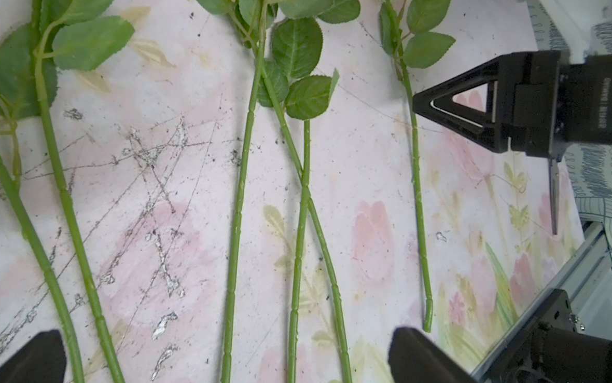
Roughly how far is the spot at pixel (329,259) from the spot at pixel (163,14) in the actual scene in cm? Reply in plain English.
The segment joining the spot at pixel (329,259) and the spot at pixel (163,14) has a length of 21.0 cm.
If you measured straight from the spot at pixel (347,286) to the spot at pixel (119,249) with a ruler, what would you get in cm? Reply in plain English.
In the real scene, the spot at pixel (347,286) and the spot at pixel (119,249) are separated by 19.2 cm, point to point.
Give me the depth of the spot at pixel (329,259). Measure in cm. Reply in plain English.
The depth of the spot at pixel (329,259) is 29.2 cm.
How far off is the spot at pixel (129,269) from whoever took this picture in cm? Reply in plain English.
The range from the camera to the spot at pixel (129,269) is 19.5 cm.
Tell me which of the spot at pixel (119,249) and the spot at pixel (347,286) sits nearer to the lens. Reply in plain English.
Of the spot at pixel (119,249) and the spot at pixel (347,286), the shallower in depth is the spot at pixel (119,249).
